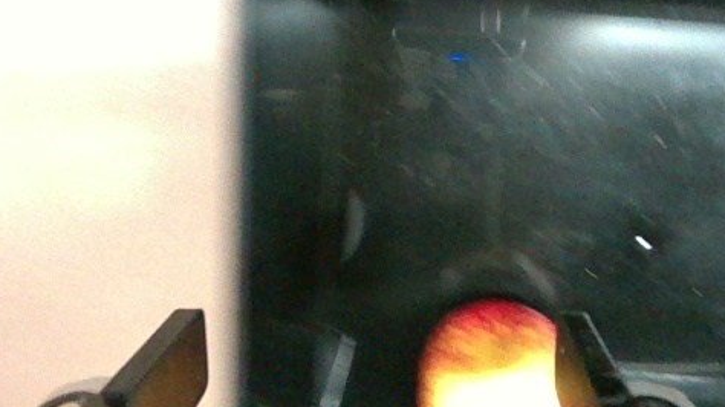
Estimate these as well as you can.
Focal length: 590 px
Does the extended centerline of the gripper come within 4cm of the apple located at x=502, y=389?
no
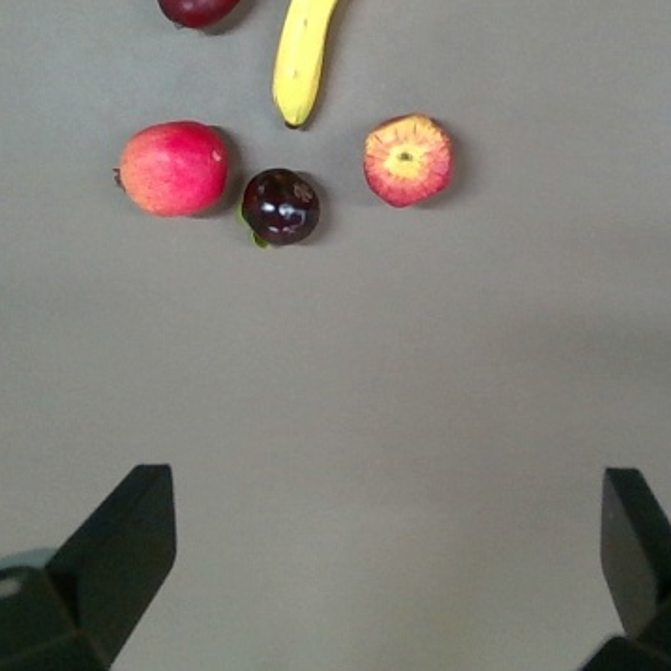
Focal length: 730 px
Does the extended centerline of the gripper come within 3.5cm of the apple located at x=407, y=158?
no
